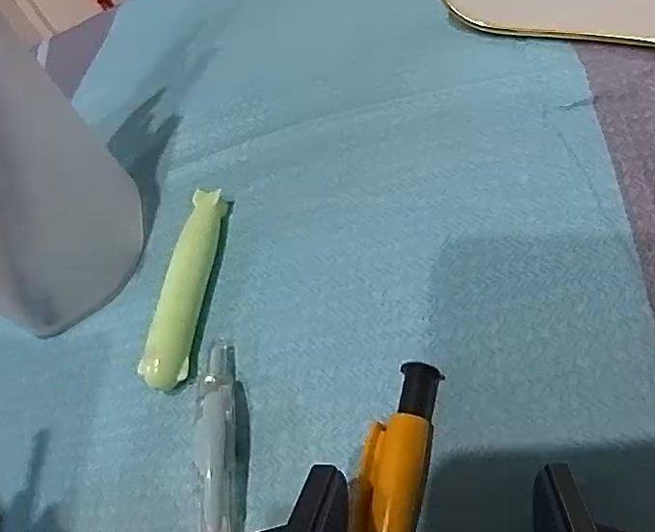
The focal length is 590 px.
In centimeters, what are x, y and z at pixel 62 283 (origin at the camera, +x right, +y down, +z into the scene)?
(-9.0, 0.4, 18.6)

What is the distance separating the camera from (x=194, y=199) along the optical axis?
0.194m

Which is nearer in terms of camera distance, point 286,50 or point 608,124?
point 608,124

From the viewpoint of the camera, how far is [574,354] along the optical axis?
129 millimetres

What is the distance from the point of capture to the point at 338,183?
0.611 ft

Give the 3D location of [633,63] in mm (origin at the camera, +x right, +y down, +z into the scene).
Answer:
(97, -70, 170)

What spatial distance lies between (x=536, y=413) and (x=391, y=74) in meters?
0.134

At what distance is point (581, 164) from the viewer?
0.156m

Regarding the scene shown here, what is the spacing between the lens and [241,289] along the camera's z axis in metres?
0.178

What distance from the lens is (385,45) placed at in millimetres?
218

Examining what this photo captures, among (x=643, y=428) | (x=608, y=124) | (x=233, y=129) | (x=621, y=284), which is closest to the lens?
(x=643, y=428)

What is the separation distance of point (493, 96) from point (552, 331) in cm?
8.6

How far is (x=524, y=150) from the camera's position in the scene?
0.546 ft

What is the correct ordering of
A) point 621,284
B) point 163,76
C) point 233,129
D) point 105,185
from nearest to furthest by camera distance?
1. point 621,284
2. point 105,185
3. point 233,129
4. point 163,76

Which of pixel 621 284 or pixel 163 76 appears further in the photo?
pixel 163 76

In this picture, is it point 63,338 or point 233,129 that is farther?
point 233,129

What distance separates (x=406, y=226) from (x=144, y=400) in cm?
9.3

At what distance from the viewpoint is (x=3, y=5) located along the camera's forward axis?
0.572 meters

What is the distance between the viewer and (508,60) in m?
0.191

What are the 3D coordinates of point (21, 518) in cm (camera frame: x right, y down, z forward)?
(-10.6, 7.9, 16.7)

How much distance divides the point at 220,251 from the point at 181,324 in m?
0.031

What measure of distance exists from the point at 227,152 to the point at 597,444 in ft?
0.529

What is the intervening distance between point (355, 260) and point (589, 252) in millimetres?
64
